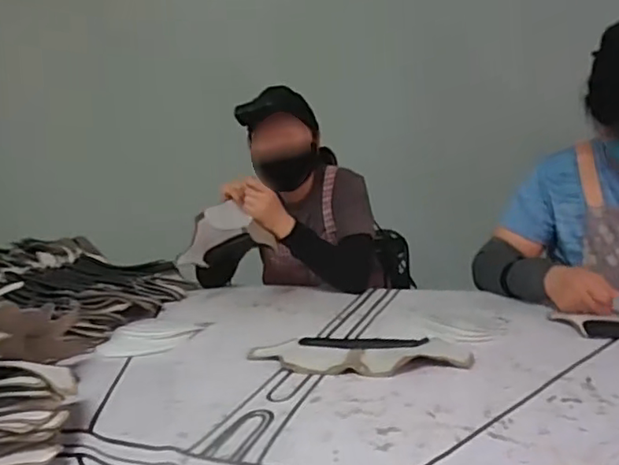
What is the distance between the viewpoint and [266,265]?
5.131 feet

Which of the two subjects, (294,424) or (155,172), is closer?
(294,424)

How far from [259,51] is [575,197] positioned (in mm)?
1686

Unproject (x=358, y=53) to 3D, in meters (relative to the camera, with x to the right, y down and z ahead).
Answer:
(0.194, -0.704, 2.382)

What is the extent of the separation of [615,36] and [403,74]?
1.382 m

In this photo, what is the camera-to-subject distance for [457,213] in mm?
2392

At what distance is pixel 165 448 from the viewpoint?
2.551 feet

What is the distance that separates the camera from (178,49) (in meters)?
2.643

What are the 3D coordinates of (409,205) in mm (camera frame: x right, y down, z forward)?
(418, -113, 2517)

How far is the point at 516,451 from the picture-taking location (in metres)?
0.698

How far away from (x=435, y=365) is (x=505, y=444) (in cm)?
21.4

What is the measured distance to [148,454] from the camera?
759 millimetres

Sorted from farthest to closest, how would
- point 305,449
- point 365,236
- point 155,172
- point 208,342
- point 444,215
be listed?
point 155,172, point 444,215, point 365,236, point 208,342, point 305,449

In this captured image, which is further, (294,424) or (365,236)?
(365,236)

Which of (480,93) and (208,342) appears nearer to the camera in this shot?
(208,342)

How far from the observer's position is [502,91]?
207.7 centimetres

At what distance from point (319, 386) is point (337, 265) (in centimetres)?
45.6

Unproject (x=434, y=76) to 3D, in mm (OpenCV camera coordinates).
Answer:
(465, -582, 2249)

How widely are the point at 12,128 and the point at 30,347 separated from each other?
6.435ft

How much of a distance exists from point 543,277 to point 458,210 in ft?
4.417

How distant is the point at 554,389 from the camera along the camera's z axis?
0.818 meters

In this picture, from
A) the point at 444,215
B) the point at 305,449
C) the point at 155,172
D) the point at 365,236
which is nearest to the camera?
the point at 305,449

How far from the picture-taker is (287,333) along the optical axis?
1.109m
